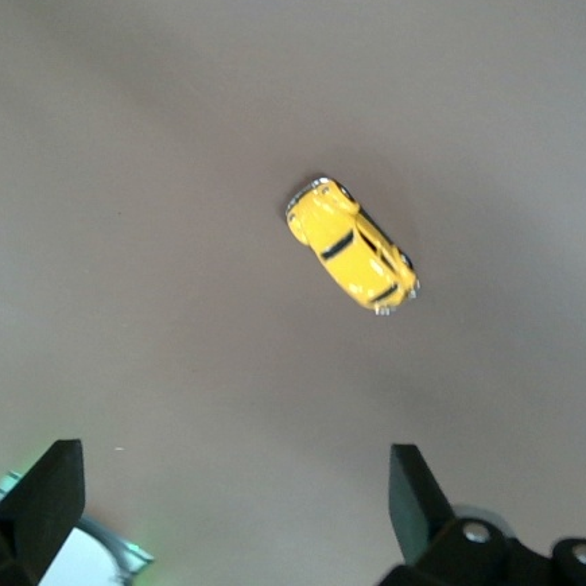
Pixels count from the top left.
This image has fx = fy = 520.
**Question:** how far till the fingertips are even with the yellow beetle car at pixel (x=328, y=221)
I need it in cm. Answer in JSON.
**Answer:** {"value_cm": 19.8}

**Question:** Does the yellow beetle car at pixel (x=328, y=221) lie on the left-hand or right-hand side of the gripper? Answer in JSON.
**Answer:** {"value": "right"}

